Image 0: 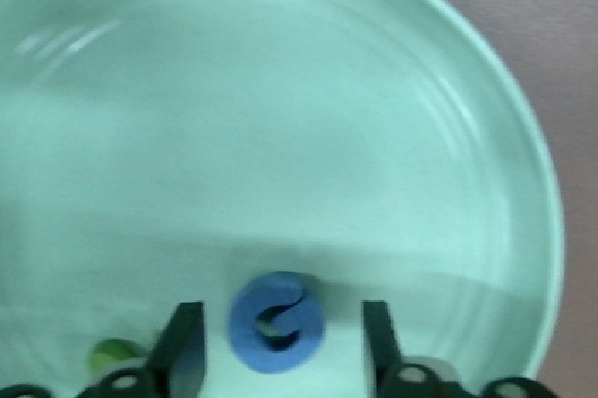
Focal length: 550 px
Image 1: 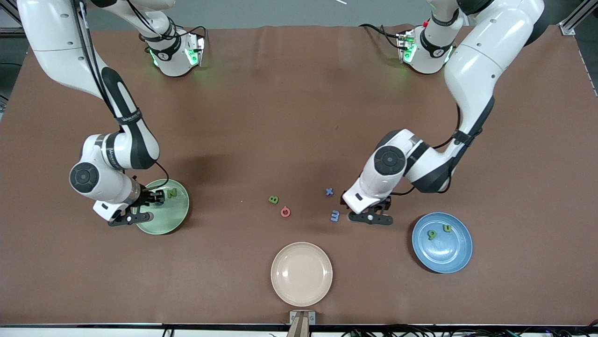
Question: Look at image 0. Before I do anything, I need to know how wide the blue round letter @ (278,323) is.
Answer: Roughly 31 millimetres.

